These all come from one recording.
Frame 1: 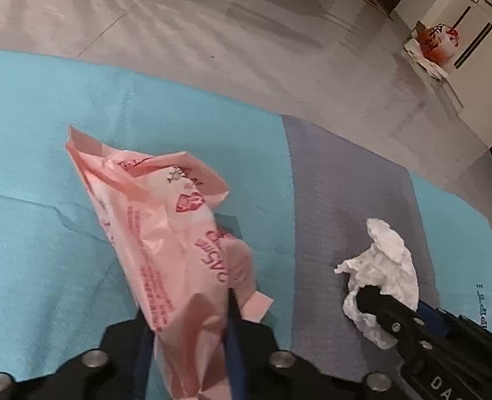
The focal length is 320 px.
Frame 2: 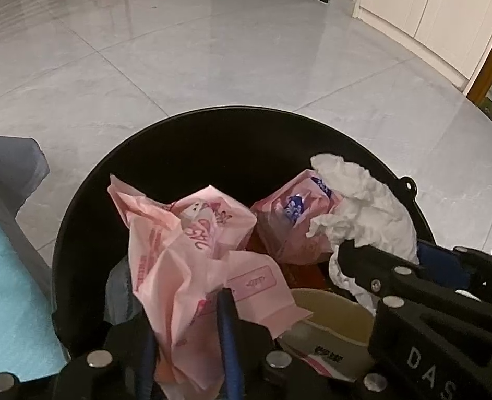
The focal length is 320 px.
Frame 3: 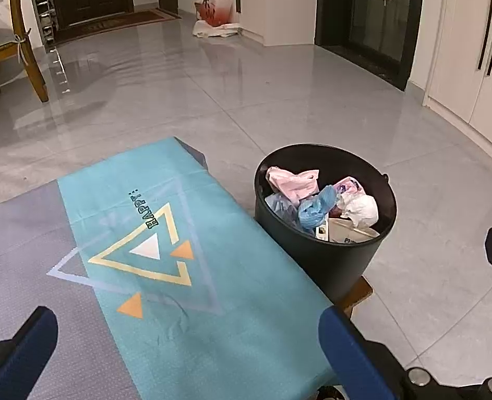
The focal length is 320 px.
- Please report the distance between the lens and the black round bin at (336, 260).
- about 39.8cm
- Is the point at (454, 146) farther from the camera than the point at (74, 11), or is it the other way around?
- the point at (74, 11)
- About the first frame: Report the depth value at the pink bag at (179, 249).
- about 10.6cm
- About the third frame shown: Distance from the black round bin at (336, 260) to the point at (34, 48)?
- about 332.4cm
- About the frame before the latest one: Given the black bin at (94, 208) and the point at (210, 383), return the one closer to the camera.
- the point at (210, 383)
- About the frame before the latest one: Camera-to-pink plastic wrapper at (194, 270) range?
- about 11.1cm
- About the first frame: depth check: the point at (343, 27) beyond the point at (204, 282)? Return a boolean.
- true
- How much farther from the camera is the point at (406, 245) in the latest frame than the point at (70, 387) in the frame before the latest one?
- 79.2cm
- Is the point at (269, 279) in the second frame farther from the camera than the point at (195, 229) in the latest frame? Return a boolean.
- false
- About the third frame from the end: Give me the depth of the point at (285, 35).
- about 114.6cm
